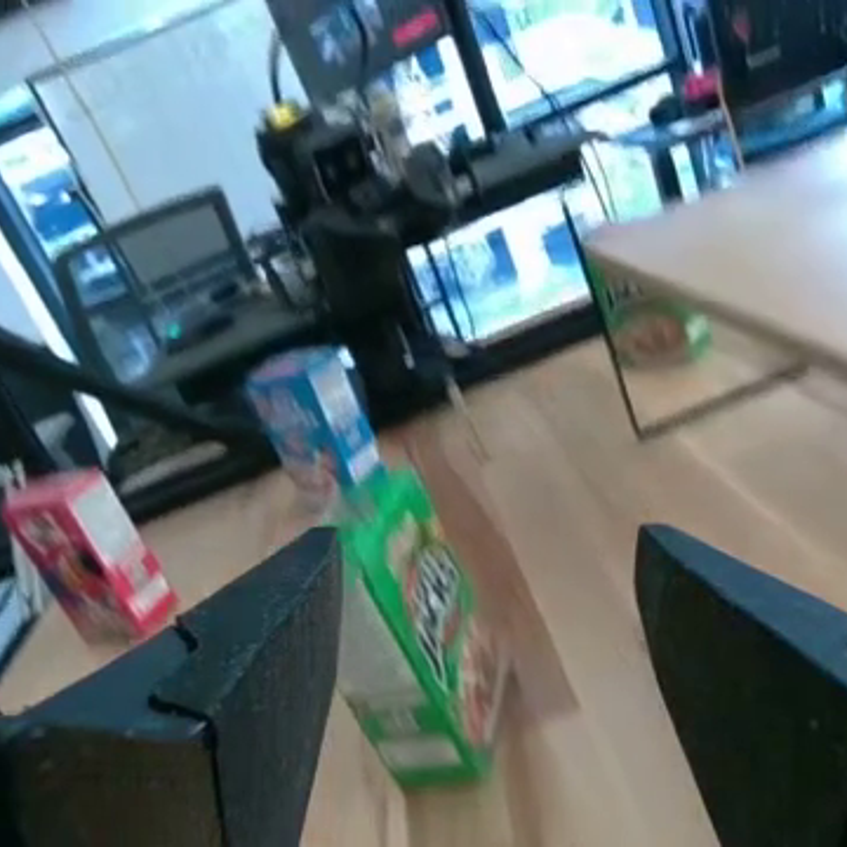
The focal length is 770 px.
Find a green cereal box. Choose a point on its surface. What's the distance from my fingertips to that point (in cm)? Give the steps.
Where the fingertips would meet: at (499, 554), depth ~ 10.9 cm
Green cereal box: at (419, 655), depth ~ 30.8 cm
Ahead = object depth - fingertip depth = 30.8 - 10.9 = 19.9 cm
Right of the fingertips ~ -1.3 cm
Down from the fingertips ~ 7.5 cm
Straight-line distance = sqrt(ahead**2 + right**2 + down**2) = sqrt(19.9**2 + (-1.3)**2 + 7.5**2) = 21.3 cm
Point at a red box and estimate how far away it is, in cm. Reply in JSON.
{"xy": [69, 521], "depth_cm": 52.8}
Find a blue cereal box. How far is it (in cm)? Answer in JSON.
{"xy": [299, 387], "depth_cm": 59.4}
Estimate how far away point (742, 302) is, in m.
0.307
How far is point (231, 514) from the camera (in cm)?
71.4
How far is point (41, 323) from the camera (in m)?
3.546
